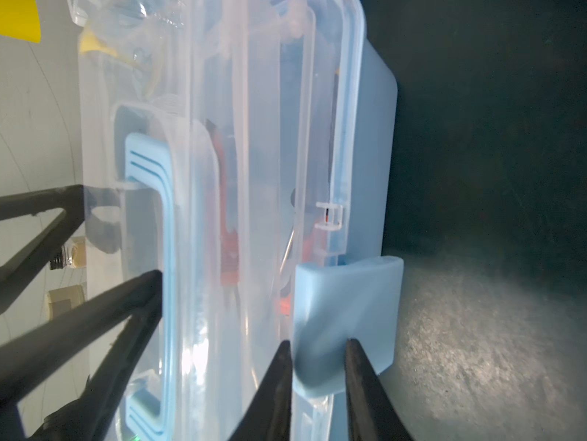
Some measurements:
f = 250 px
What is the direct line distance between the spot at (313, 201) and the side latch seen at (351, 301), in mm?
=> Close to 40 millimeters.
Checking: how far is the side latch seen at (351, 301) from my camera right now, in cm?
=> The camera is 9.4 centimeters from the side latch seen at (351, 301).
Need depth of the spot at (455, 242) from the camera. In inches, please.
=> Its depth is about 5.5 inches.
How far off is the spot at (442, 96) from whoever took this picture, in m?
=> It's roughly 0.140 meters from the lens.
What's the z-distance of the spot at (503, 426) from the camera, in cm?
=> Roughly 12.8 centimeters.
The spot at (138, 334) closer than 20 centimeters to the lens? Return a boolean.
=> true
